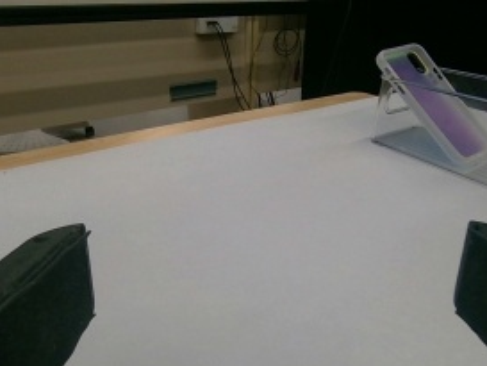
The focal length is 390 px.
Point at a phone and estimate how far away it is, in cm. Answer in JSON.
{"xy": [411, 72], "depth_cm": 41.5}
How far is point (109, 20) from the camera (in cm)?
99.6
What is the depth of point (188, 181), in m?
0.352
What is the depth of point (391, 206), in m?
0.318
